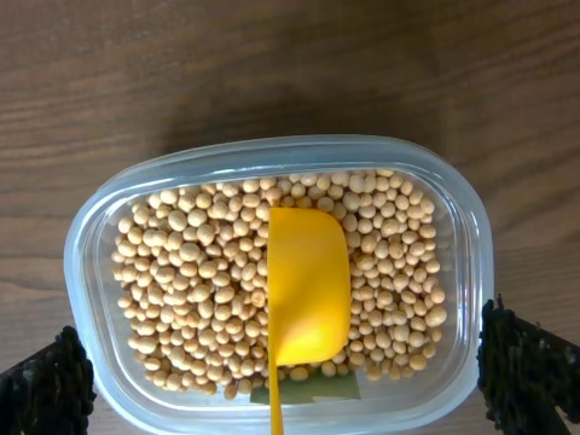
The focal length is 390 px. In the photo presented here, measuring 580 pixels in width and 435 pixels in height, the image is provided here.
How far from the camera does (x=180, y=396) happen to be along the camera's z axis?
6.82 inches

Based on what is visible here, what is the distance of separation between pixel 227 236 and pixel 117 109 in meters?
0.102

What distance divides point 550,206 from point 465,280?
9.4 centimetres

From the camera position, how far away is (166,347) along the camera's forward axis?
17.0 cm

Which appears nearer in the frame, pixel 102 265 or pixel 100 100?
pixel 102 265

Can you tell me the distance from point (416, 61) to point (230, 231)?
0.409ft

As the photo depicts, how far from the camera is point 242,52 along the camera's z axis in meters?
0.195

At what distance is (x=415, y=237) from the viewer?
16.6cm

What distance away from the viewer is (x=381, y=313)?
0.175 meters

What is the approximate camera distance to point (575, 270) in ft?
0.723

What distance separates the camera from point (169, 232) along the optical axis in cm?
15.7

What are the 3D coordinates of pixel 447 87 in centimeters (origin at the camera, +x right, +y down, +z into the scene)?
(7.8, -6.4, 19.8)

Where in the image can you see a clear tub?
(86,253)

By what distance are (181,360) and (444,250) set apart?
0.120 meters

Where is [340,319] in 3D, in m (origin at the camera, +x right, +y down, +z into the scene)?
(0.019, 0.039, 0.151)

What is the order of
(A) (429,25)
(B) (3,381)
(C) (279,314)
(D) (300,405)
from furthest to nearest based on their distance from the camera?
(A) (429,25) → (D) (300,405) → (C) (279,314) → (B) (3,381)

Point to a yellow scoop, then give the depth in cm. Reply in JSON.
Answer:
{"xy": [307, 284], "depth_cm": 14.8}

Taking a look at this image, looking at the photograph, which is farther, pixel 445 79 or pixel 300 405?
pixel 445 79

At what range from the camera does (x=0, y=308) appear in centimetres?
23.3
